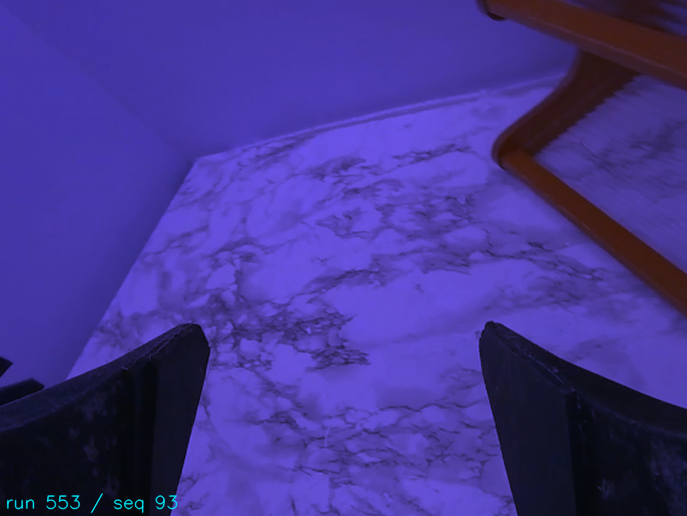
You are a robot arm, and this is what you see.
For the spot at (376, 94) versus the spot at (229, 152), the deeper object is the spot at (229, 152).
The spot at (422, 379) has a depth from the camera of 389 millimetres.
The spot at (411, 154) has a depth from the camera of 555 millimetres.
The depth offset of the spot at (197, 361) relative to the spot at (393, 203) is -386 millimetres.
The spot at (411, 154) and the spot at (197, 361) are 458 millimetres apart.
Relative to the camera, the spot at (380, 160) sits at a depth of 583 millimetres.
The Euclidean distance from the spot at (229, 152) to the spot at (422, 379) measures 604 millimetres.
